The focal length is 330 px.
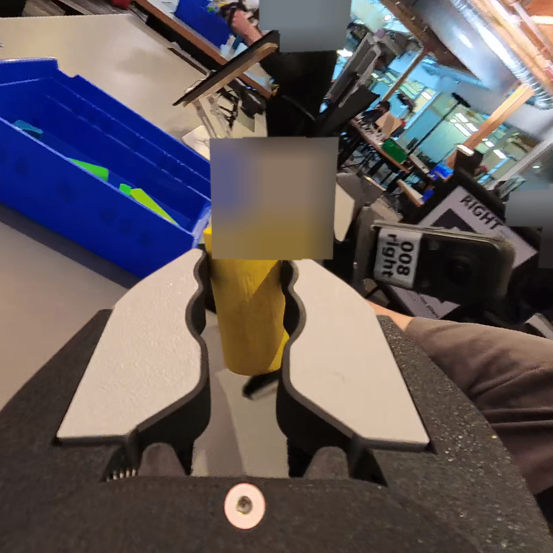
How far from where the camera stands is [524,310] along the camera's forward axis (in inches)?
58.59

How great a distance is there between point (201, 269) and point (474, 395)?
39.8 cm

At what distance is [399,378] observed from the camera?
0.078m

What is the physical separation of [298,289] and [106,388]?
0.197 feet

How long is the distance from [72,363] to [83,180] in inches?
12.09

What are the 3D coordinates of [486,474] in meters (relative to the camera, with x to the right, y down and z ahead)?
(0.036, 0.035, 0.062)

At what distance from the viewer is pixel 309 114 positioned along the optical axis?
1879mm

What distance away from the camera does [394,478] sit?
5.9 cm

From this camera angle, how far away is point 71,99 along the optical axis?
450 millimetres

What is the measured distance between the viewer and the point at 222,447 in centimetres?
32.2

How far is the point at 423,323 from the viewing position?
1.551 ft

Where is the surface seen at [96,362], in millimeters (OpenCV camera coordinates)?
(-42, 20, 74)

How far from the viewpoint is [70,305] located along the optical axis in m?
0.315

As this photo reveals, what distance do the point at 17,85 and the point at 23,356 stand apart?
0.345 m

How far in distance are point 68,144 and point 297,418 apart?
1.877 ft

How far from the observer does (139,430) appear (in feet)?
0.201

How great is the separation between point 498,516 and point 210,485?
0.151 ft

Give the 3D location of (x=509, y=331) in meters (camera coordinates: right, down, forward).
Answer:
(0.280, 0.066, 0.431)
